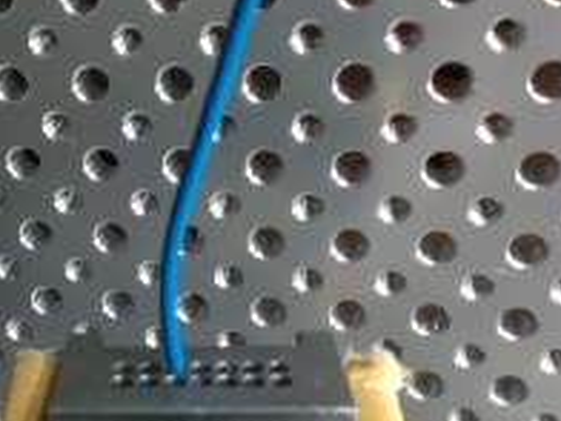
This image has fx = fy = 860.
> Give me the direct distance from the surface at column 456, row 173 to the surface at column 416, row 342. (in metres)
0.045
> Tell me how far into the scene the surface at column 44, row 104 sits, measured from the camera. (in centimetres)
19.9
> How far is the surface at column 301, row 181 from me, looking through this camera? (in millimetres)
202
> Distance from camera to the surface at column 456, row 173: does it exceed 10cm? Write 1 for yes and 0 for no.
1
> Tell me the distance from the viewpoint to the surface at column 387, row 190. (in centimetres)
20.1
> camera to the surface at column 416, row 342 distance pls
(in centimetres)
21.8
